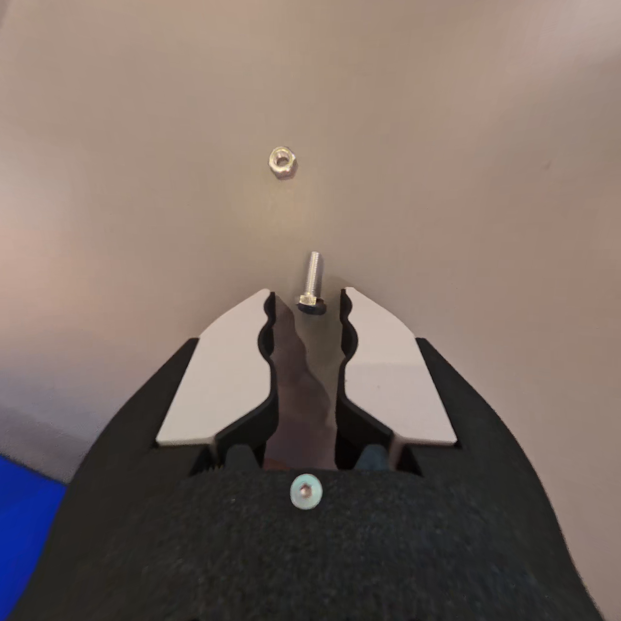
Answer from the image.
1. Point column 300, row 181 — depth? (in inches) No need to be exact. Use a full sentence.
In this image, the depth of point column 300, row 181 is roughly 6 in.
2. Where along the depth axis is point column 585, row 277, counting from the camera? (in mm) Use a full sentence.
The distance from the camera to point column 585, row 277 is 136 mm.
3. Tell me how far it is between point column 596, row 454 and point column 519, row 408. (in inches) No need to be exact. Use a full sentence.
The distance separating point column 596, row 454 and point column 519, row 408 is roughly 2 in.
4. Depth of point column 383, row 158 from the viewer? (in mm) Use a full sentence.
Seen from the camera, point column 383, row 158 lies at a depth of 142 mm.
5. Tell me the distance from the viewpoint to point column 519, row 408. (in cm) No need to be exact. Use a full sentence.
The distance between the lens and point column 519, row 408 is 14 cm.
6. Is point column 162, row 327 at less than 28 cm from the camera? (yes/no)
Yes.
